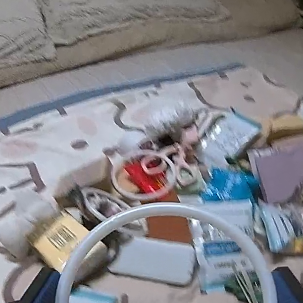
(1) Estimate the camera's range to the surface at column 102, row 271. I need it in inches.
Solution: approx. 11.0 in
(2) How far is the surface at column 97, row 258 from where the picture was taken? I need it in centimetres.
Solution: approx. 27.2 cm
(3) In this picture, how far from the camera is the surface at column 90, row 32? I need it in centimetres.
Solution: approx. 84.3 cm
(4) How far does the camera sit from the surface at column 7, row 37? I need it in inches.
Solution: approx. 29.2 in
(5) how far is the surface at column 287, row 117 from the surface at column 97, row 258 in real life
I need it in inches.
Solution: approx. 14.2 in
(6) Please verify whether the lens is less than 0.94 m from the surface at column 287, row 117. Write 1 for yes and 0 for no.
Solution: 1
